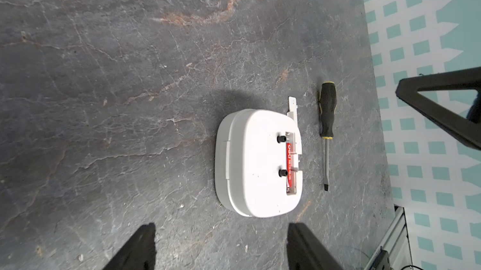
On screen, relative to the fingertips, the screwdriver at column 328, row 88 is higher.
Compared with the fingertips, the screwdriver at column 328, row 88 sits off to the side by 0.17 metres to the right.
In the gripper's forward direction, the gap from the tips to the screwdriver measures 0.25 metres.
